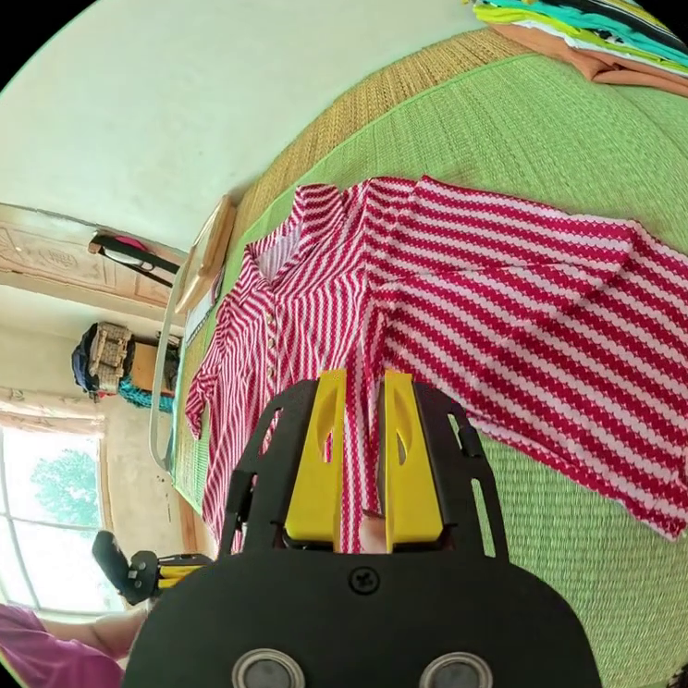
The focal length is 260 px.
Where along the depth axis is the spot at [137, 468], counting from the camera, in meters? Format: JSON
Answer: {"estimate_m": 2.123}
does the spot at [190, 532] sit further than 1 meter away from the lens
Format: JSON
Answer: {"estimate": true}
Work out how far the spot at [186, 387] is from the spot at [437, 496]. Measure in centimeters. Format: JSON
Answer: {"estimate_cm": 91.9}
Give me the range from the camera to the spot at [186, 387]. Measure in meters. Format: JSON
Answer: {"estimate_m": 0.782}
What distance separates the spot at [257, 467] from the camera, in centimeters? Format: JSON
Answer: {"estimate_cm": 7.2}
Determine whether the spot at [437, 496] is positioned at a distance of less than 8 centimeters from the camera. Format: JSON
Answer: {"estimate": true}
